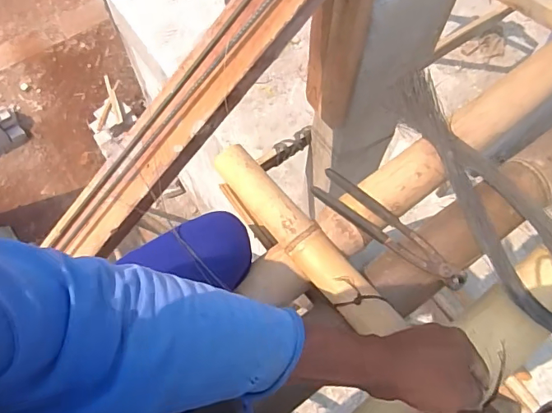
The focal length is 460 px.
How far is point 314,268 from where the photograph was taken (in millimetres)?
606

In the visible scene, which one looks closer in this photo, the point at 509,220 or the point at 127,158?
the point at 509,220

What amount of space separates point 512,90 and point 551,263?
0.28 m

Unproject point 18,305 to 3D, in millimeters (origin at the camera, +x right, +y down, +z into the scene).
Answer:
(-146, 55, 266)

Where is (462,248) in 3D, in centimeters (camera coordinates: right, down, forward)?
(25.3, 5.3, 65.4)

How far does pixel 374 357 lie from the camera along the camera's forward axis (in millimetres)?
389

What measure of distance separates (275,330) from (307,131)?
0.91m

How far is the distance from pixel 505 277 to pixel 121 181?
56.4cm

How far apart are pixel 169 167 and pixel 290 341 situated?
407mm

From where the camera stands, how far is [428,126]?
2.305 ft

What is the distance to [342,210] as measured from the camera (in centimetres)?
65.4

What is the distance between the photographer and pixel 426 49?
3.139 feet

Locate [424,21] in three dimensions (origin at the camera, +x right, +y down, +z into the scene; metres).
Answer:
(0.281, -0.354, 0.857)

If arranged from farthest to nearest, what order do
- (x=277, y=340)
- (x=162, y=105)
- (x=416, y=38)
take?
(x=416, y=38) > (x=162, y=105) > (x=277, y=340)

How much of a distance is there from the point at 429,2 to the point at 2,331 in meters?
0.82

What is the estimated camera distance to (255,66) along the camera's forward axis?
626 millimetres

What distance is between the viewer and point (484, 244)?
0.64 meters

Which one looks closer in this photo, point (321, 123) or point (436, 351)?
point (436, 351)

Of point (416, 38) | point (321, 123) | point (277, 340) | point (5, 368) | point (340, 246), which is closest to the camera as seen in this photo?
point (5, 368)

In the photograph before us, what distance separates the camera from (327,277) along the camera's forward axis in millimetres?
597

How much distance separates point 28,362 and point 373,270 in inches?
18.25

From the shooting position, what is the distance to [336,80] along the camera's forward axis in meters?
0.90
